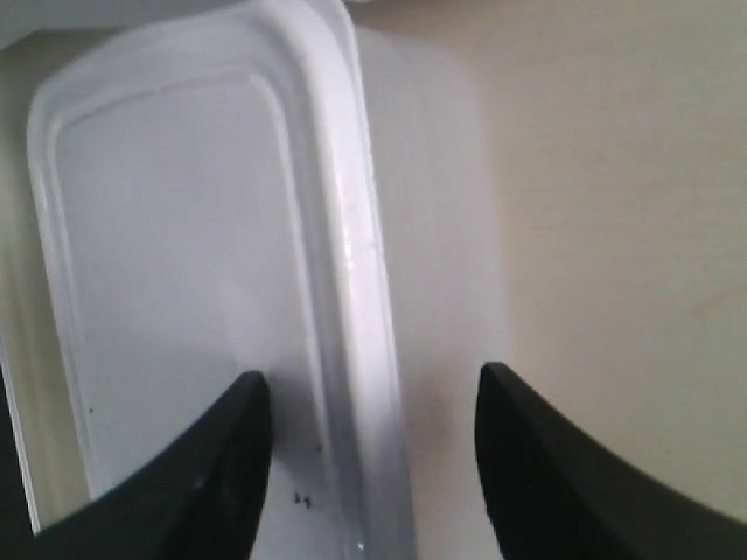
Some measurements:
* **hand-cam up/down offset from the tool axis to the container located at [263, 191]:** 4.4 cm up
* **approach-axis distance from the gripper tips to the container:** 0.9 cm
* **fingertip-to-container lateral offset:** 2.1 cm left
